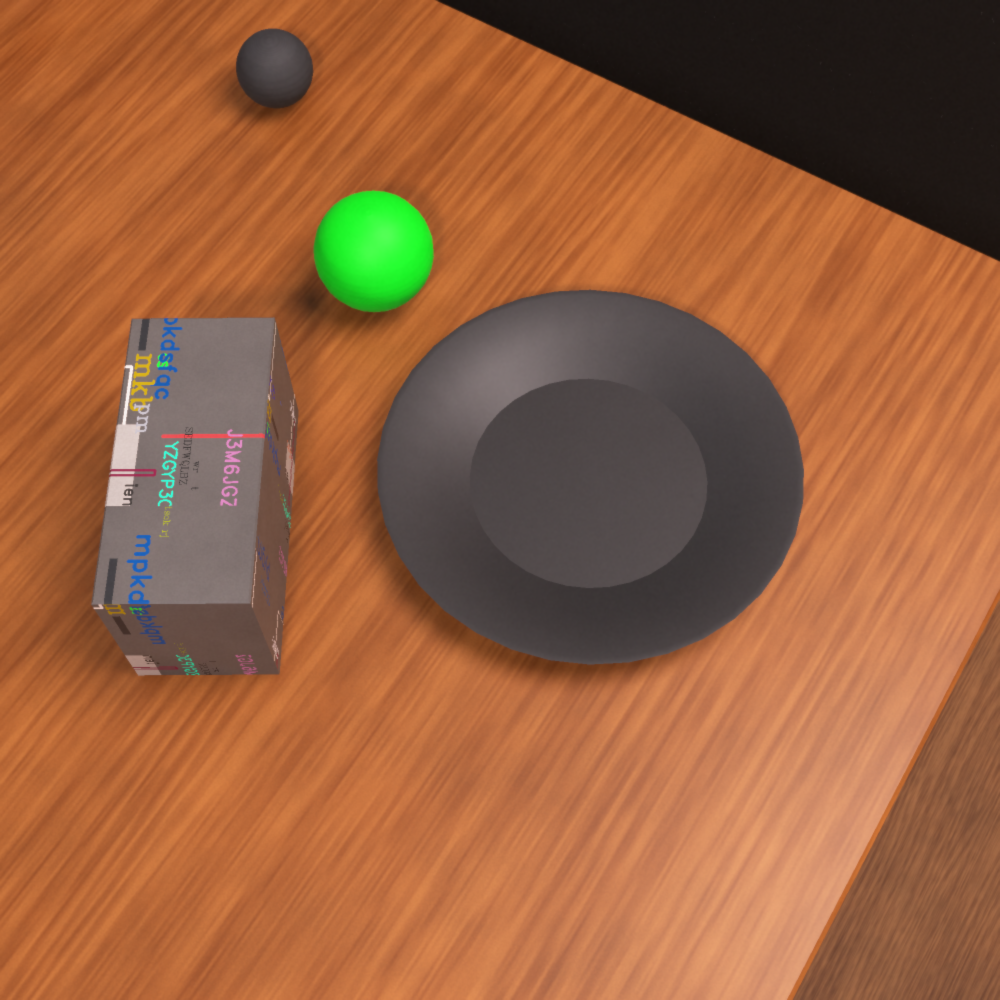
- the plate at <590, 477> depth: 641 mm
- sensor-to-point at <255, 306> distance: 690 mm
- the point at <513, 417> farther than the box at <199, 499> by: 102 mm
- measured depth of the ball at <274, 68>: 717 mm
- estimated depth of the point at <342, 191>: 723 mm
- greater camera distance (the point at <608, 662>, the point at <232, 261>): The point at <232, 261>
